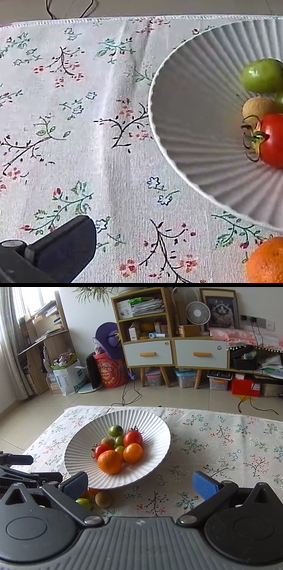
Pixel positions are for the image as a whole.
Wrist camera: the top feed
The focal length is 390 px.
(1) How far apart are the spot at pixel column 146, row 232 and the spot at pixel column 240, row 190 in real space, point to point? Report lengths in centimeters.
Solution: 6.6 centimeters
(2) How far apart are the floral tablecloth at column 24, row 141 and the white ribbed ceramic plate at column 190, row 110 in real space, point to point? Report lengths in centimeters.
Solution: 13.2 centimeters
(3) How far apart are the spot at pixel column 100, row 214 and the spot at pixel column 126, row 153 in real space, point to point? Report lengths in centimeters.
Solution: 5.2 centimeters
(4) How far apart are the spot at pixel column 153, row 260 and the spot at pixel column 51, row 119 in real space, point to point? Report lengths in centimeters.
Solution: 14.6 centimeters
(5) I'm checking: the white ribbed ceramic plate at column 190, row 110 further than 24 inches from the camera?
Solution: No
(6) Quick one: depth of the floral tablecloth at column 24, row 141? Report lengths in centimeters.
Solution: 29.5 centimeters
